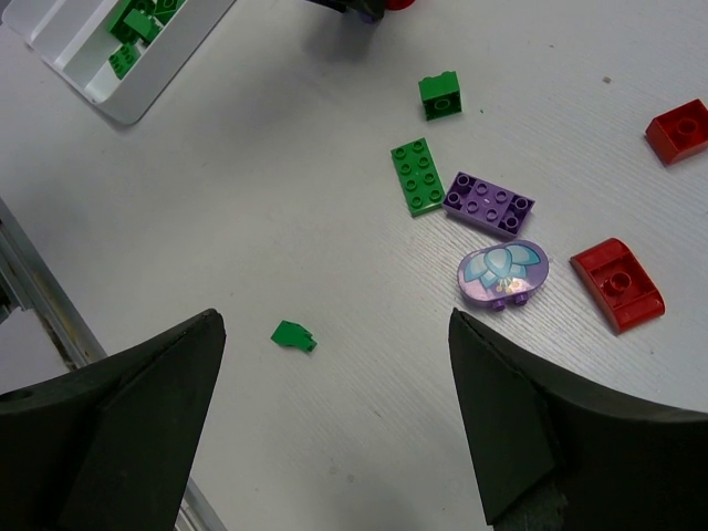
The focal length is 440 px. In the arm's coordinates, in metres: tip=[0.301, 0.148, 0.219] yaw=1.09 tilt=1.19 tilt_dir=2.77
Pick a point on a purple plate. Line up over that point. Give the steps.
Purple plate: at (489, 202)
Spot straight below the gripper: (417, 365)
Gap right in the picture ≈ 0.064 m
Gap up in the picture ≈ 0.120 m
Picture right, in the arm's axes = (cos(yaw), sin(yaw)) = (cos(1.09), sin(1.09)) = (0.462, 0.887)
Picture up, in the arm's axes = (-sin(yaw), cos(yaw)) = (-0.887, 0.462)
Move = gap right × picture right + gap up × picture up = 0.064 × (0.462, 0.887) + 0.120 × (-0.887, 0.462) = (-0.077, 0.112) m
New position = tip + move = (0.301, 0.148) + (-0.077, 0.112) = (0.224, 0.260) m
Length of the move = √((-0.077)² + 0.112²) = 0.136 m
Lined up before moving (within 0.02 m)? 0.136 ≥ 0.02, so no
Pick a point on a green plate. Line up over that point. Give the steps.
Green plate: at (417, 175)
Spot straight below the gripper: (417, 365)
Gap right in the picture ≈ 0.008 m
Gap up in the picture ≈ 0.156 m
Picture right, in the arm's axes = (cos(yaw), sin(yaw)) = (cos(1.09), sin(1.09)) = (0.462, 0.887)
Picture up, in the arm's axes = (-sin(yaw), cos(yaw)) = (-0.887, 0.462)
Move = gap right × picture right + gap up × picture up = 0.008 × (0.462, 0.887) + 0.156 × (-0.887, 0.462) = (-0.135, 0.079) m
New position = tip + move = (0.301, 0.148) + (-0.135, 0.079) = (0.166, 0.227) m
Length of the move = √((-0.135)² + 0.079²) = 0.156 m
Lined up before moving (within 0.02 m)? 0.156 ≥ 0.02, so no
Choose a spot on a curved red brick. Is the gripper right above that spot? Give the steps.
Curved red brick: at (617, 284)
Spot straight below the gripper: (417, 365)
Gap right in the picture ≈ 0.144 m
Gap up in the picture ≈ 0.052 m
Picture right, in the arm's axes = (cos(yaw), sin(yaw)) = (cos(1.09), sin(1.09)) = (0.462, 0.887)
Picture up, in the arm's axes = (-sin(yaw), cos(yaw)) = (-0.887, 0.462)
Move = gap right × picture right + gap up × picture up = 0.144 × (0.462, 0.887) + 0.052 × (-0.887, 0.462) = (0.020, 0.152) m
New position = tip + move = (0.301, 0.148) + (0.020, 0.152) = (0.321, 0.300) m
Length of the move = √(0.020² + 0.152²) = 0.153 m
Lined up (within 0.02 m)? 0.153 ≥ 0.02, so no
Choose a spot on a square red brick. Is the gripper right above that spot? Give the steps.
Square red brick: at (678, 131)
Spot straight below the gripper: (417, 365)
Gap right in the picture ≈ 0.195 m
Gap up in the picture ≈ 0.157 m
Picture right, in the arm's axes = (cos(yaw), sin(yaw)) = (cos(1.09), sin(1.09)) = (0.462, 0.887)
Picture up, in the arm's axes = (-sin(yaw), cos(yaw)) = (-0.887, 0.462)
Move = gap right × picture right + gap up × picture up = 0.195 × (0.462, 0.887) + 0.157 × (-0.887, 0.462) = (-0.049, 0.245) m
New position = tip + move = (0.301, 0.148) + (-0.049, 0.245) = (0.252, 0.393) m
Length of the move = √((-0.049)² + 0.245²) = 0.250 m
Lined up (within 0.02 m)? 0.250 ≥ 0.02, so no
